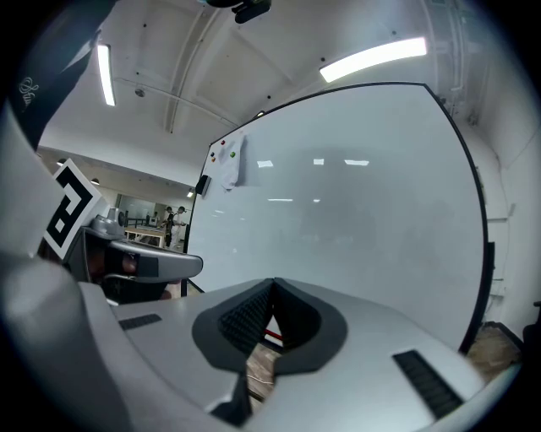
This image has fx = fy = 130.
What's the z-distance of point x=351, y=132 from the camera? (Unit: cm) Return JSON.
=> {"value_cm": 29.9}
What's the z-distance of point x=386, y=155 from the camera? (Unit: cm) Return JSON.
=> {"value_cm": 24.0}
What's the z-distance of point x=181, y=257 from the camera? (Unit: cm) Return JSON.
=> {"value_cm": 11.4}
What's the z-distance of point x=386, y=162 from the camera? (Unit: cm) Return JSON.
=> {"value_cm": 23.9}
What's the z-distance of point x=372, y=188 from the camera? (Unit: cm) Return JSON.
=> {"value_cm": 25.3}
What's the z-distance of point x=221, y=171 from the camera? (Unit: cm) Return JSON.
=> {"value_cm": 60.5}
